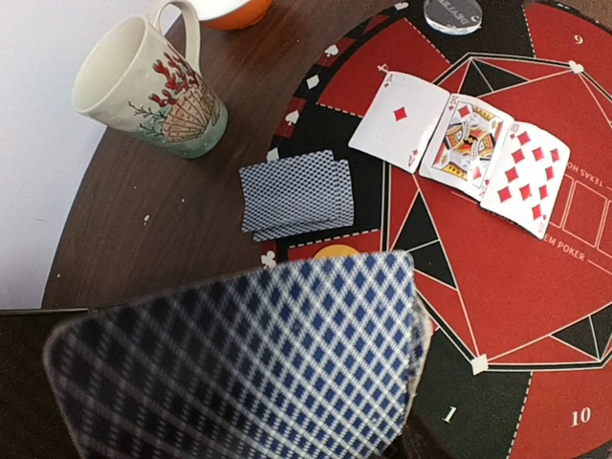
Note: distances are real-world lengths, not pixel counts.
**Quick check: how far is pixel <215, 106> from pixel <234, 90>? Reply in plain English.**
From pixel <215, 106> to pixel <234, 90> it is 4.6 cm.

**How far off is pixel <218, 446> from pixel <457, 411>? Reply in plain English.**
A straight line from pixel <457, 411> to pixel <218, 446> would be 22.1 cm long.

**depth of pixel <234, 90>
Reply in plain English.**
Seen from the camera, pixel <234, 90> lies at a depth of 31.4 cm.

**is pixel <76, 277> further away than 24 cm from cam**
yes

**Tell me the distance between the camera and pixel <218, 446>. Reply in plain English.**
The image puts pixel <218, 446> at a depth of 5.2 cm.

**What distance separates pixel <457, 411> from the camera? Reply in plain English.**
In this image, the depth of pixel <457, 411> is roughly 20.7 cm.

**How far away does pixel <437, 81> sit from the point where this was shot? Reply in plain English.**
Pixel <437, 81> has a depth from the camera of 24.8 cm.

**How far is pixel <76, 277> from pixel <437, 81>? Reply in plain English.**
In the real scene, pixel <76, 277> and pixel <437, 81> are separated by 48.9 cm, point to point.

